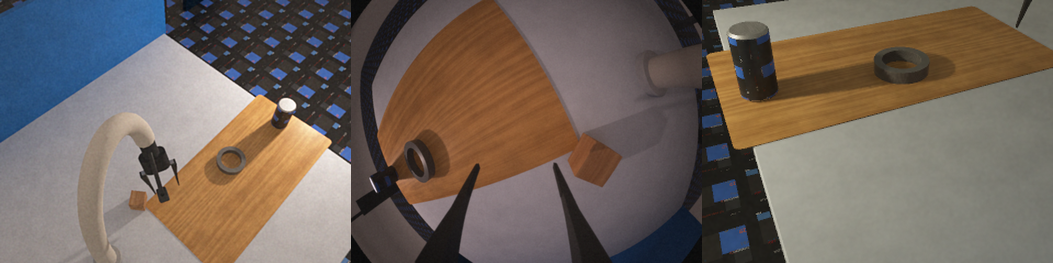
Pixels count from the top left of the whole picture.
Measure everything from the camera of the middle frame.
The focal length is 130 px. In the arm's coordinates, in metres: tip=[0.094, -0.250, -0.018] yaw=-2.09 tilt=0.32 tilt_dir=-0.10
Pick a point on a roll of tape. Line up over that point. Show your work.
Roll of tape: pixel (424, 158)
Going straight down, the gripper lands at: (523, 146)
Gap right in the image ≈ -0.212 m
Gap up in the image ≈ -0.030 m
Image right, in the arm's axes = (cos(yaw), sin(yaw)) = (cos(-2.09), sin(-2.09)) = (-0.496, -0.868)
Image up, in the arm's axes = (-sin(yaw), cos(yaw)) = (0.868, -0.496)
Move = gap right * image right + gap up * image up = -0.212 * (-0.496, -0.868) + (-0.030) * (0.868, -0.496) = (0.079, 0.199) m
Goal = tip + move = (0.094, -0.250) + (0.079, 0.199) = (0.173, -0.051) m
Distance to move = sqrt(0.079^2 + 0.199^2) = 0.214 m
Lined up to begin with (within 0.02 m)? 0.214 >= 0.02, so no
